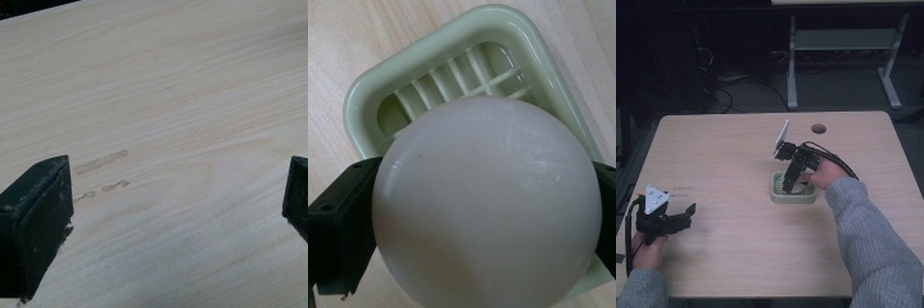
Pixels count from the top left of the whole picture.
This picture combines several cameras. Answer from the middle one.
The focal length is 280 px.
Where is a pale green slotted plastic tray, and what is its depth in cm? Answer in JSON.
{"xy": [372, 97], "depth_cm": 11.0}
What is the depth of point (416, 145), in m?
0.073
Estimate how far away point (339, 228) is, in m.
0.065
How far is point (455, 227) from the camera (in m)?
0.073
